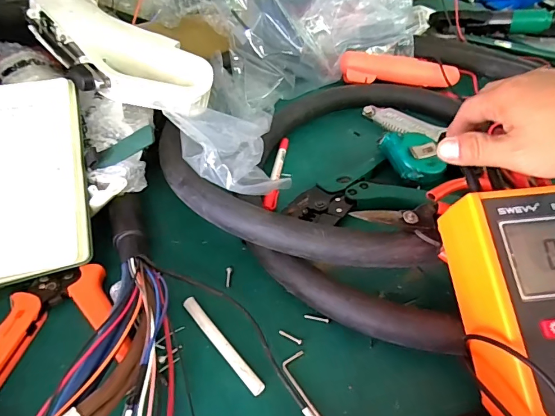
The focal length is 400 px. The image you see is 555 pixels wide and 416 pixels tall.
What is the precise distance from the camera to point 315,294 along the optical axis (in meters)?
0.34

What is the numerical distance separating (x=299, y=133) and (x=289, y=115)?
0.03 m

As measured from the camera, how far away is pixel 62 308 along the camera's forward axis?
14.31 inches

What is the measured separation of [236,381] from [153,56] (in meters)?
0.37

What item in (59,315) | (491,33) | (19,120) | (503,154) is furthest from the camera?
(491,33)

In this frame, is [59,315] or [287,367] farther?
[59,315]

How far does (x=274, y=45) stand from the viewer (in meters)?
0.53

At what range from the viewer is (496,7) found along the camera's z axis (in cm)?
116.6

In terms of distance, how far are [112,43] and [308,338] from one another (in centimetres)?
38.3

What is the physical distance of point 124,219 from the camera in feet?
1.31

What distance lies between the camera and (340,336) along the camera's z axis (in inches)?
13.24

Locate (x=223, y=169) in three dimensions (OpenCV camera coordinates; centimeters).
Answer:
(-4.7, -3.4, 35.0)

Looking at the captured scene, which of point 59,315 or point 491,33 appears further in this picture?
point 491,33

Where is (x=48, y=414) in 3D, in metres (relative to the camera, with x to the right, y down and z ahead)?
(-0.139, 0.125, 0.242)

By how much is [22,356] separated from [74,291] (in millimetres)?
63

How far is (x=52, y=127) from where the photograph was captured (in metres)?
0.40

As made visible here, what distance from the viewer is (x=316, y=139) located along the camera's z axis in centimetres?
55.1

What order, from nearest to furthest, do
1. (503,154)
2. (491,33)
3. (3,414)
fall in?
(503,154) → (3,414) → (491,33)

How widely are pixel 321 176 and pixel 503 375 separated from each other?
0.902 ft

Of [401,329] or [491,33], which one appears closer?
[401,329]

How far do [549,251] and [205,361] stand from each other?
0.878ft

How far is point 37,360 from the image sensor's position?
1.112 feet

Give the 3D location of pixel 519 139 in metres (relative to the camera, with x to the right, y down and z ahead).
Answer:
(0.161, -0.045, 0.265)
